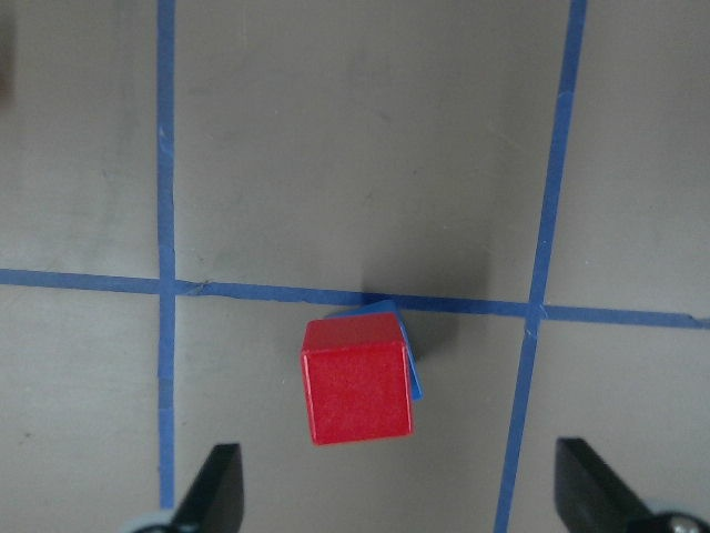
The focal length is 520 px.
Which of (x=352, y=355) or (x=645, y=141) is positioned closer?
(x=352, y=355)

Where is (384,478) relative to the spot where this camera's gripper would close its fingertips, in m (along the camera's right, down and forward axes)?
(0.007, 0.089, 0.197)

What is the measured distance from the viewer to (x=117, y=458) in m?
0.348

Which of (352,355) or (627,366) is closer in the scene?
(352,355)

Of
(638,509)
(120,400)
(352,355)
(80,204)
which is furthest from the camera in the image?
(120,400)

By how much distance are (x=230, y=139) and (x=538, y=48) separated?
19.0 cm

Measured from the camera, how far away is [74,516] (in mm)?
357

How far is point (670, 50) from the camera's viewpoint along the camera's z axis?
305mm

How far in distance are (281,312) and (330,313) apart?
1.23 inches

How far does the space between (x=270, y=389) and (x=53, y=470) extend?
0.160 meters

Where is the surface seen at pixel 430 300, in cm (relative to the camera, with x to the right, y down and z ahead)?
(4.7, 2.2, 33.2)

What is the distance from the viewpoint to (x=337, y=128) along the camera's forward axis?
12.16 inches

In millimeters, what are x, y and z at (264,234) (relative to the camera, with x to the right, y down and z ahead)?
(-58, -20, 321)

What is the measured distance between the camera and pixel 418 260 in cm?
32.6

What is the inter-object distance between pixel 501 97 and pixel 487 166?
0.041 metres

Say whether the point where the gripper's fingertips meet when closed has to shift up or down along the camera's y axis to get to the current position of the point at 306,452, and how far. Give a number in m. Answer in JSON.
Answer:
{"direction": "down", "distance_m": 0.069}

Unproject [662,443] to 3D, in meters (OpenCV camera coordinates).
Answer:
(0.213, 0.123, 0.357)

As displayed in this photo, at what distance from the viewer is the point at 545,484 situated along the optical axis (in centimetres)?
36.2

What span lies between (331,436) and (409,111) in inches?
7.46

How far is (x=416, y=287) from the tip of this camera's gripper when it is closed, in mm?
177

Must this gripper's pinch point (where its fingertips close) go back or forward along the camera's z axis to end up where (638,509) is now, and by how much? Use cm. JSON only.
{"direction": "back", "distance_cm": 5.0}

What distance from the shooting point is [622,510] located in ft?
0.359

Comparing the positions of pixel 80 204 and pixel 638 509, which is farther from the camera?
pixel 80 204

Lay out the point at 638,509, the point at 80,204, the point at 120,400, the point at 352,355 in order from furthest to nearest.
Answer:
the point at 120,400
the point at 80,204
the point at 352,355
the point at 638,509

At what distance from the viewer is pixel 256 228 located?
1.049 ft

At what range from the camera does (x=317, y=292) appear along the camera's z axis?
329 millimetres
